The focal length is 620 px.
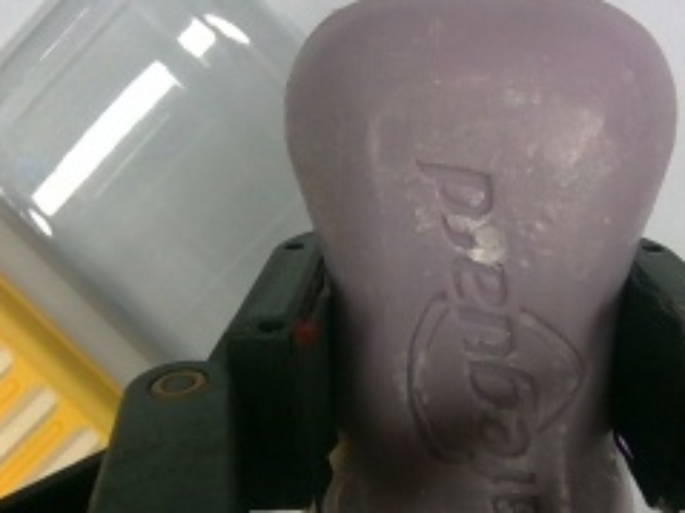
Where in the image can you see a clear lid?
(104, 144)

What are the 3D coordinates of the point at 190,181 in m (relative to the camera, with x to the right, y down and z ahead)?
(-0.044, -0.022, 0.188)

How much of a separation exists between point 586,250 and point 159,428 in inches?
2.08

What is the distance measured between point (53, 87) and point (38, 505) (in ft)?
0.488

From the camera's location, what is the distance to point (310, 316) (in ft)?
0.261

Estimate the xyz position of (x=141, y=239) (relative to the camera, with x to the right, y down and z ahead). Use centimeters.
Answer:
(-5.9, -0.5, 19.2)

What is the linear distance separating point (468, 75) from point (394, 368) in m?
0.037

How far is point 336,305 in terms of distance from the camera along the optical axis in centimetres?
8.5

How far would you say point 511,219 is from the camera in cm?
7.3

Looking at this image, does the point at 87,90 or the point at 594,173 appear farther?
the point at 87,90

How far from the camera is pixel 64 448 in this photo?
0.643ft

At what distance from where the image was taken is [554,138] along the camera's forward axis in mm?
72

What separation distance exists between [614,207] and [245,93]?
0.131 metres

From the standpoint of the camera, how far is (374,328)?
80 mm

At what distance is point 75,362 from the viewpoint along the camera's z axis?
6.47 inches

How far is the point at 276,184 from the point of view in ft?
0.609

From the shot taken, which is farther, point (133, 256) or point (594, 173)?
point (133, 256)

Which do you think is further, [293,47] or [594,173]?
[293,47]
